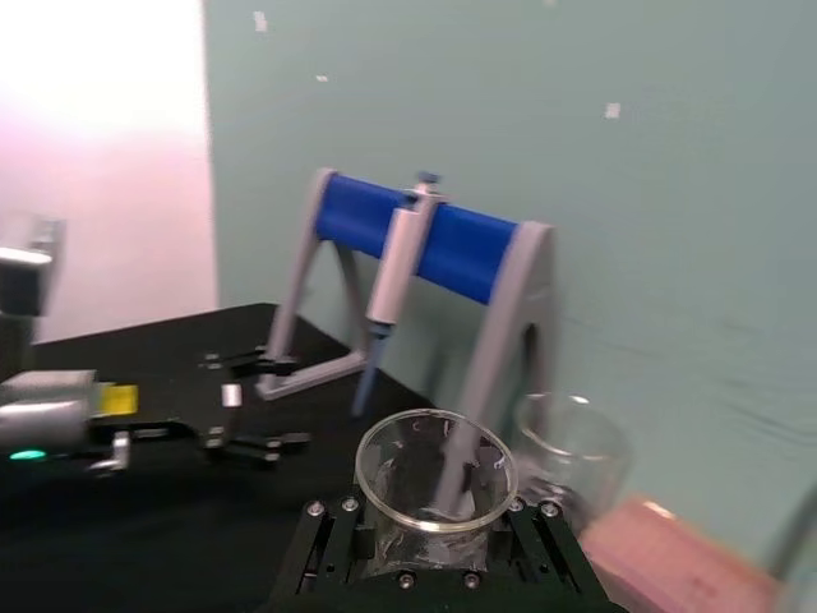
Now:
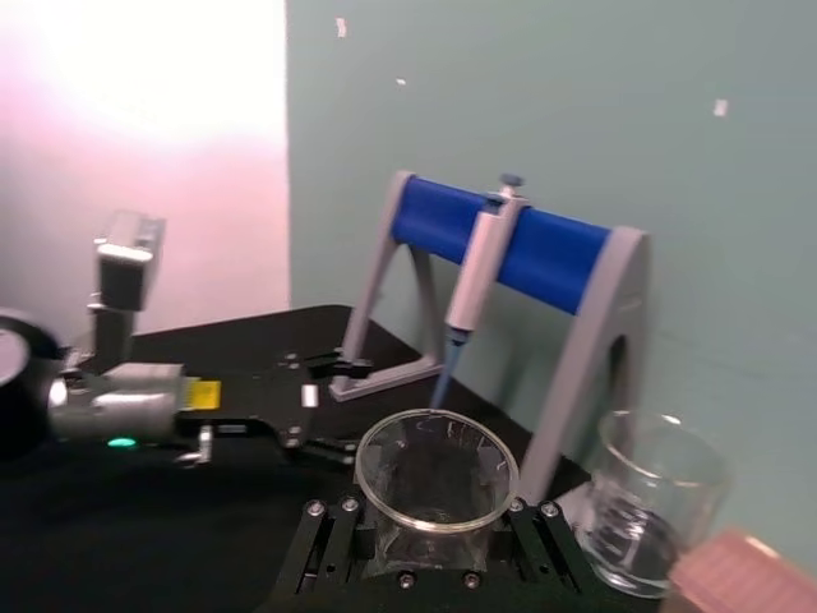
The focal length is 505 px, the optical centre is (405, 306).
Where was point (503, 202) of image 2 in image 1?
[418, 198]
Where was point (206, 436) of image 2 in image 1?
[121, 442]
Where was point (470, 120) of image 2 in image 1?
[390, 118]
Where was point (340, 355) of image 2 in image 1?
[263, 353]
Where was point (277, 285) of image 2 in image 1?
[203, 284]
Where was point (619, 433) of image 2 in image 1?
[535, 416]
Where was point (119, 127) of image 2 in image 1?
[17, 118]
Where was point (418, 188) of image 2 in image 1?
[339, 185]
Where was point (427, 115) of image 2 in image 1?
[348, 112]
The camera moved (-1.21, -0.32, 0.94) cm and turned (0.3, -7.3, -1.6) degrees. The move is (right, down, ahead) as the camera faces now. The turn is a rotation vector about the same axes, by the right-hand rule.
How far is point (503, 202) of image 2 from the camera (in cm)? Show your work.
In image 1: (418, 198)
Lens distortion: small
Corrected for the turn = (418, 198) rotated by (-0.3, 7.3, 1.6) degrees = (486, 201)
Parallax in x = 486 - 503 = -17 px
Pixels from centre = 486 - 405 = 81 px
Depth = (focal length * move right - pixels from centre * move ahead) / parallax = (505 * (-1.21) - 81 * 0.94) / (-17) = (-611.05 - 76.14) / (-17) = -687.19 / (-17) = 40.4 cm
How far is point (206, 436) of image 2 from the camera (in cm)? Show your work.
In image 1: (121, 442)
Lens distortion: small
Corrected for the turn = (121, 442) rotated by (-0.3, 7.3, 1.6) degrees = (197, 430)
Parallax in x = 197 - 206 = -9 px, too small to triangulate
Estimated depth: about 35.0 cm
